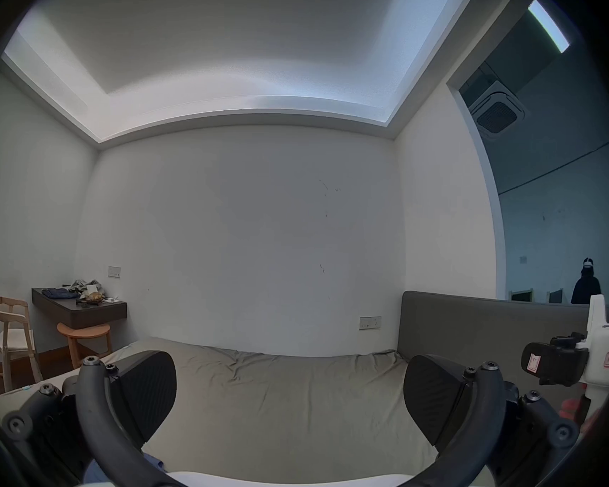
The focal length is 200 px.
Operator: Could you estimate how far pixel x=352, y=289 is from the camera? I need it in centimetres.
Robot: Approximately 142.0 cm
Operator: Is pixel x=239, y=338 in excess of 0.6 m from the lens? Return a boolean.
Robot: True
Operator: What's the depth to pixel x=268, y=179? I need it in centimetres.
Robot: Approximately 150.2 cm
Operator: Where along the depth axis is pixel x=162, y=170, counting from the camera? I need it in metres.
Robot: Approximately 1.441 m
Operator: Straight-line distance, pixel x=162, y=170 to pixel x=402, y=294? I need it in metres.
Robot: Approximately 2.292 m
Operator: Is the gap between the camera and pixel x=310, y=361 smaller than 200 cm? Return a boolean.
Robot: True
